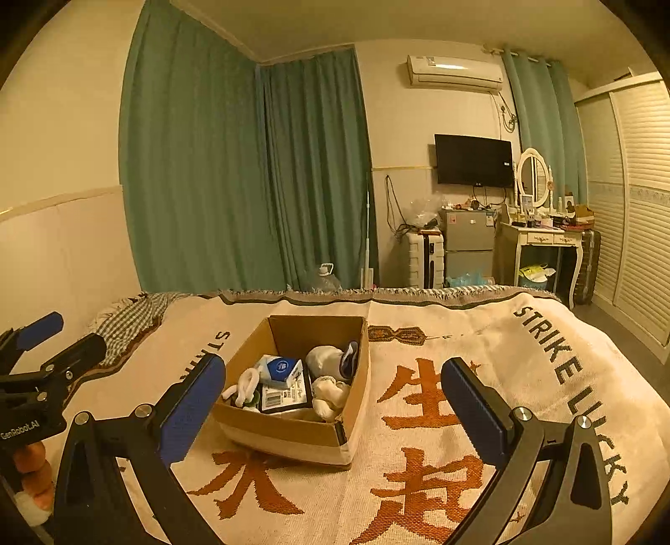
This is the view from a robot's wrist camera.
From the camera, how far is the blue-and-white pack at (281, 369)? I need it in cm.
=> It's roughly 36 centimetres from the lens.
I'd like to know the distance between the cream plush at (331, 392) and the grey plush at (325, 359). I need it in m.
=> Estimated: 0.09 metres.
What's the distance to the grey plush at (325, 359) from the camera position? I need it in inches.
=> Looks like 15 inches.
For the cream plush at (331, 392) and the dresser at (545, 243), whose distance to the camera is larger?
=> The farther one is the dresser.
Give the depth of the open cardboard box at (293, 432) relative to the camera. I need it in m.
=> The camera is 0.24 metres from the open cardboard box at (293, 432).
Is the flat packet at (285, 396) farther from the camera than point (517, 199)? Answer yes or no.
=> No.
